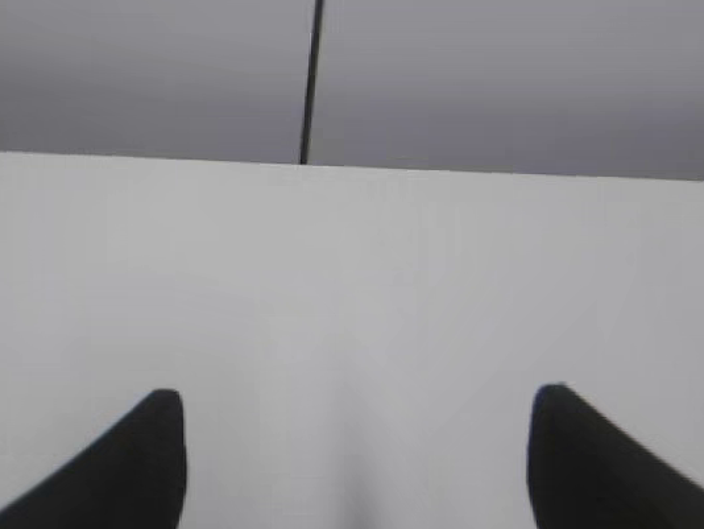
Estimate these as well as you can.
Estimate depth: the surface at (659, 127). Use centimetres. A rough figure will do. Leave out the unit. 52
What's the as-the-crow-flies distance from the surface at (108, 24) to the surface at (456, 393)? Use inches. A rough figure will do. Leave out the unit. 13
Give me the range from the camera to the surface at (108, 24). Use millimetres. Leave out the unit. 413
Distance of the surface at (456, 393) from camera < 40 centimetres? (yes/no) Yes.
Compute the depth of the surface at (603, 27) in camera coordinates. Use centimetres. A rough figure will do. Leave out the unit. 46
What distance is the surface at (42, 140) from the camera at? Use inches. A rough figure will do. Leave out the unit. 18
